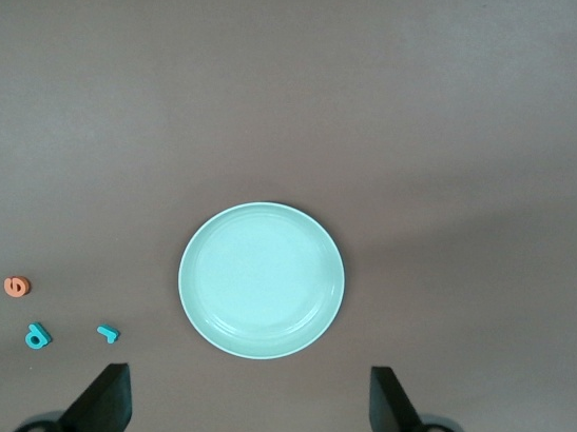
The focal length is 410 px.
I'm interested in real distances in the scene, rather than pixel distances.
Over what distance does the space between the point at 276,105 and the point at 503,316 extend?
39.9 cm

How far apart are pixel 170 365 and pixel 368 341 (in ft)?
0.863

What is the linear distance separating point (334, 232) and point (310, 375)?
0.199 metres

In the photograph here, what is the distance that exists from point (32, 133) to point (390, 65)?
0.419 metres

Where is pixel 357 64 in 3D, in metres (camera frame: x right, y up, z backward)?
(0.077, 0.171, -0.468)

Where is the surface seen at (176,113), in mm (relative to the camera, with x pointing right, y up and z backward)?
(-128, 118, -468)

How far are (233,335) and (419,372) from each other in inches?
10.05

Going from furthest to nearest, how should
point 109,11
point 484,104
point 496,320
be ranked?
point 496,320 > point 484,104 > point 109,11

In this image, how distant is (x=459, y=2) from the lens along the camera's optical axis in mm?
461

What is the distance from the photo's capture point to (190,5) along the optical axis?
0.448 m

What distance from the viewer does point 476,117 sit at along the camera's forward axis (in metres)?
0.485

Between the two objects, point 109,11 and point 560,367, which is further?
point 560,367

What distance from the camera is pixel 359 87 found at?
1.550ft

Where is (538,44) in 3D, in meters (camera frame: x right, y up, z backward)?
(0.286, 0.196, -0.473)

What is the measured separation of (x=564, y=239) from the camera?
51.9cm

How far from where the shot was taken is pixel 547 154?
0.497m

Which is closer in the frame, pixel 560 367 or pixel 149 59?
pixel 149 59

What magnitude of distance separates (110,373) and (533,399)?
0.618 m

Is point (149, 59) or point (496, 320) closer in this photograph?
point (149, 59)

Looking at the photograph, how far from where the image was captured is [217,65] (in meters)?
0.461

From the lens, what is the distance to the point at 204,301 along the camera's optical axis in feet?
1.661

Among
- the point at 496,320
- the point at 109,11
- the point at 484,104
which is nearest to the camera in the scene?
the point at 109,11

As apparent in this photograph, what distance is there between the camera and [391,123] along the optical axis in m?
0.482
